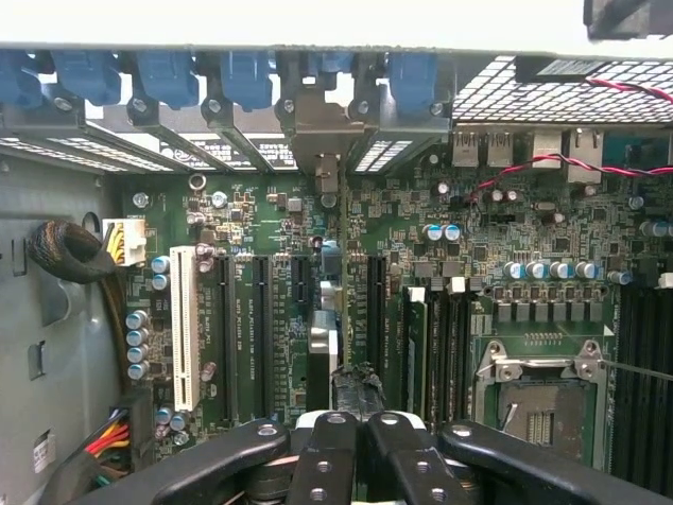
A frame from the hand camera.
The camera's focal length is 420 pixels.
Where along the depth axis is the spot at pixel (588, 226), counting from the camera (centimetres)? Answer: It's 23.2 centimetres away.
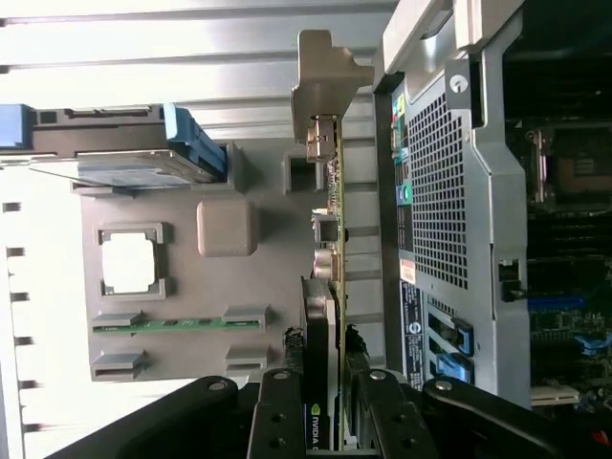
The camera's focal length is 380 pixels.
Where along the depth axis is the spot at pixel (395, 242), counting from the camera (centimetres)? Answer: It's 32.9 centimetres away.
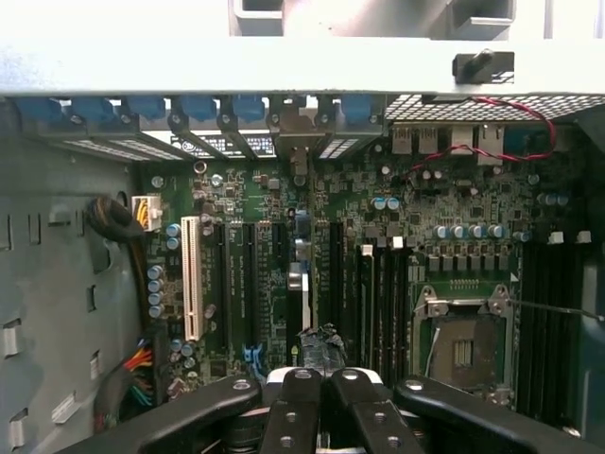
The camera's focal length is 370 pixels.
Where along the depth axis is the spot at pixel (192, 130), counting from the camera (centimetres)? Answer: It's 15.6 centimetres away.
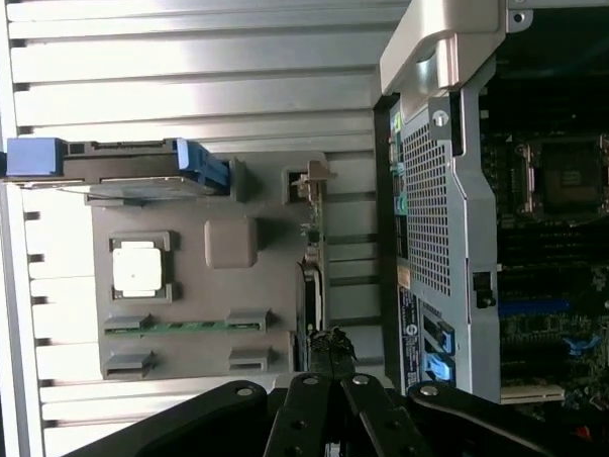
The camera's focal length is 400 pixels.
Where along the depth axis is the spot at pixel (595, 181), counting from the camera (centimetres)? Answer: It's 35.9 centimetres away.
